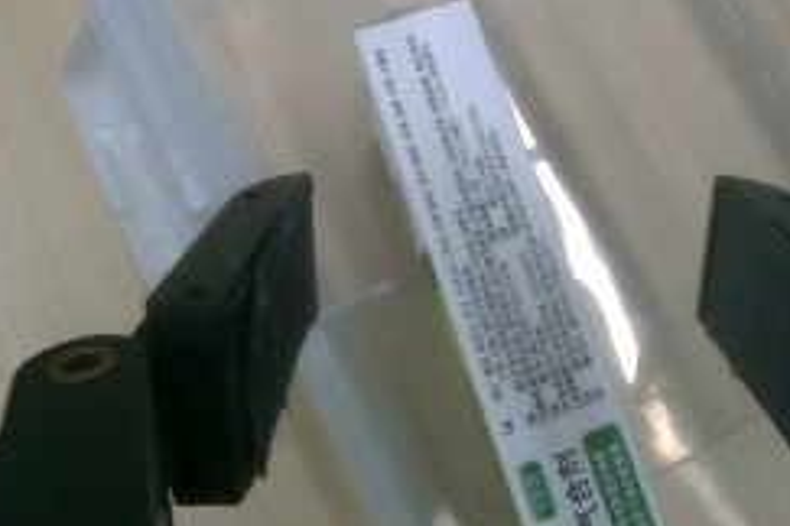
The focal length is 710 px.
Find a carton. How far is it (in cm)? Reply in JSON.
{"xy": [495, 274], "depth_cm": 14.8}
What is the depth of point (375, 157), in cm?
25.1
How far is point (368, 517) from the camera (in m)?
0.23
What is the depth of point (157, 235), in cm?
18.2
